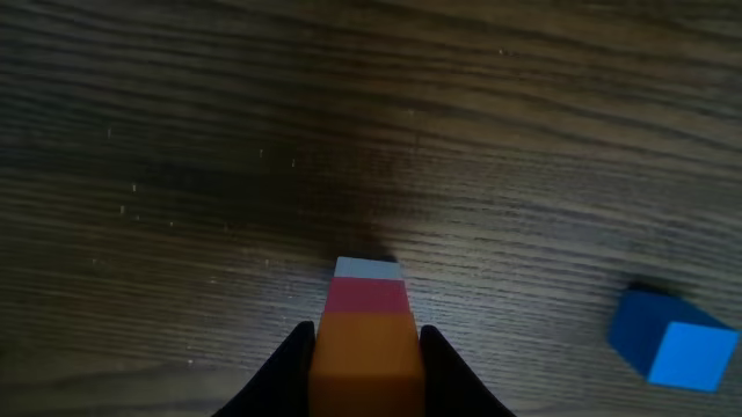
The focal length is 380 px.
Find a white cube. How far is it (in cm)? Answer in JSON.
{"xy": [369, 269], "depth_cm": 14.8}
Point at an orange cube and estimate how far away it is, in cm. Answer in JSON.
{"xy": [362, 370], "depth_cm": 8.2}
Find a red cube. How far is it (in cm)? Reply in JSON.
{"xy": [369, 297], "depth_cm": 12.2}
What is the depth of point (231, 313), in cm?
16.4
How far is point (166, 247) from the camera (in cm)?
15.7
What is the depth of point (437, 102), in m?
0.14
